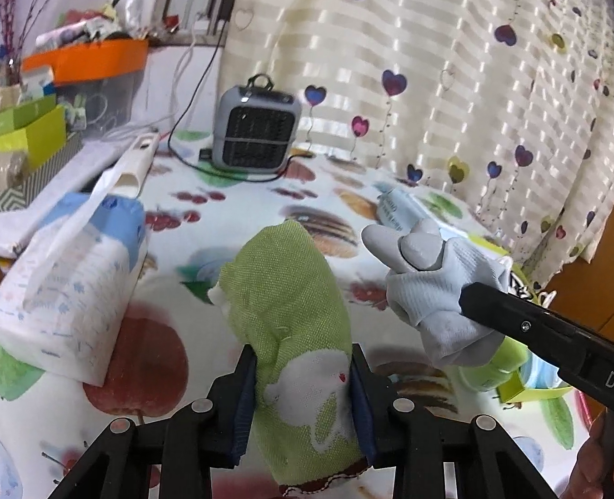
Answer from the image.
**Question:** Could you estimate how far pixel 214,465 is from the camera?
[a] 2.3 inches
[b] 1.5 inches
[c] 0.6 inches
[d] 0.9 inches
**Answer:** a

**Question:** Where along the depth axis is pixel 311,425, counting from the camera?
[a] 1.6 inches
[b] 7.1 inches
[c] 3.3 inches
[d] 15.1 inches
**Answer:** c

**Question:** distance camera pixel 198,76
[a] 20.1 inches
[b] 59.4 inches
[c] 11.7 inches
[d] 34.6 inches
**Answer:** a

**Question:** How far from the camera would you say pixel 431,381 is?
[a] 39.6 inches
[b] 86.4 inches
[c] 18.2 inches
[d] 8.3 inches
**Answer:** d

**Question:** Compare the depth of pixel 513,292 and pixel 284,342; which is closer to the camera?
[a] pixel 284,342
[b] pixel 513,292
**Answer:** a

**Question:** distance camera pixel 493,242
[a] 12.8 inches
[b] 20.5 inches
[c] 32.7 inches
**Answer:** b

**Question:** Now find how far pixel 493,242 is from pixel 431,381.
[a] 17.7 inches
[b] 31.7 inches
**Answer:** a

